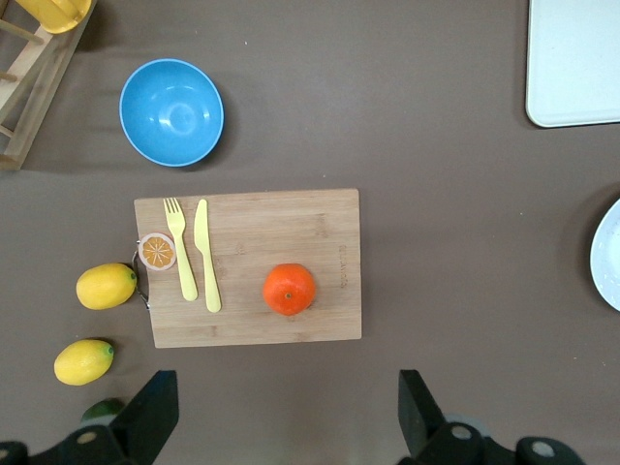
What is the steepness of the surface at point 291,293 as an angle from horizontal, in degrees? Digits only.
4
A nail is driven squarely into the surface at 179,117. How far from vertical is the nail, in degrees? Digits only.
5
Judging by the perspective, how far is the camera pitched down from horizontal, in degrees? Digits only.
79
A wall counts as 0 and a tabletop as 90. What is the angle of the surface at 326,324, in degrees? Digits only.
89
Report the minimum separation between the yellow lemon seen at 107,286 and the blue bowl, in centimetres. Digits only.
15.9
